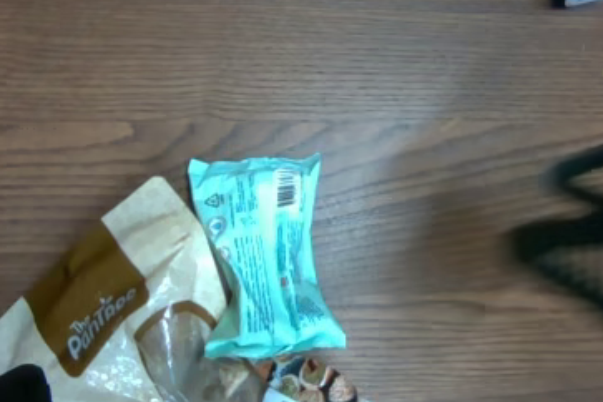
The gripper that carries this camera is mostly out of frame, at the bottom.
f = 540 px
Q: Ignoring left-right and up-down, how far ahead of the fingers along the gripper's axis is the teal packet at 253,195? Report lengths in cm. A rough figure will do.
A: 23 centimeters
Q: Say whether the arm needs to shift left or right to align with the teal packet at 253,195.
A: left
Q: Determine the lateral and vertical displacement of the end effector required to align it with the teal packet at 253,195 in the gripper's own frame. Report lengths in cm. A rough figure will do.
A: left 5 centimeters; down 7 centimeters
